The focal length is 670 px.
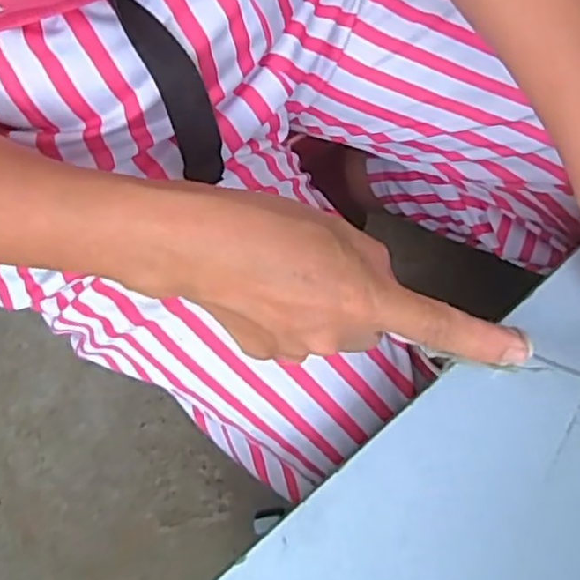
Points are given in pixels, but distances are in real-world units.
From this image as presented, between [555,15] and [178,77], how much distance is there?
6.79 inches

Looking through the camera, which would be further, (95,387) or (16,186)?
(95,387)

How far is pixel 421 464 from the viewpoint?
1.183 ft

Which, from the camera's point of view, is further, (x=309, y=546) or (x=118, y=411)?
(x=118, y=411)

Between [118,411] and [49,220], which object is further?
[118,411]

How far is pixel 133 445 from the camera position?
94.2 centimetres

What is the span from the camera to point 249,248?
0.273m

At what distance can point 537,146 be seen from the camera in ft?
1.408

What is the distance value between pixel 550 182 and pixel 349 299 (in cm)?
23.4

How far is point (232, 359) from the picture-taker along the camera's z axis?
1.322 ft

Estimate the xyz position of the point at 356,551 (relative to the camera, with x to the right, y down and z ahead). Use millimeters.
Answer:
(33, 123, 365)

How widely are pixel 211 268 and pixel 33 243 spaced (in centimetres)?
7.1

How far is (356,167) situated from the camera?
0.582 meters

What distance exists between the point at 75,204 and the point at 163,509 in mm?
743

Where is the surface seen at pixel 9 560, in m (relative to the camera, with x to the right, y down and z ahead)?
(-0.352, 0.325, 0.948)

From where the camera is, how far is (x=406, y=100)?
410mm

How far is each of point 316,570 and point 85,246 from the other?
200mm

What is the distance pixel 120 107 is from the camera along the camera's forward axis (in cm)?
31.0

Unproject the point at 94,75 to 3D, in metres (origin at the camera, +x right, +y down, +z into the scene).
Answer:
(-0.088, -0.098, 0.293)

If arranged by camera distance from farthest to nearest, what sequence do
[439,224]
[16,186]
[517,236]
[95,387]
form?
[95,387] → [439,224] → [517,236] → [16,186]

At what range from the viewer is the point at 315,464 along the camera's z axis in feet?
1.433

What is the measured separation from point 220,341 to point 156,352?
0.135ft

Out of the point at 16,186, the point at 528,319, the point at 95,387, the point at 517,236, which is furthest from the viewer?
the point at 95,387
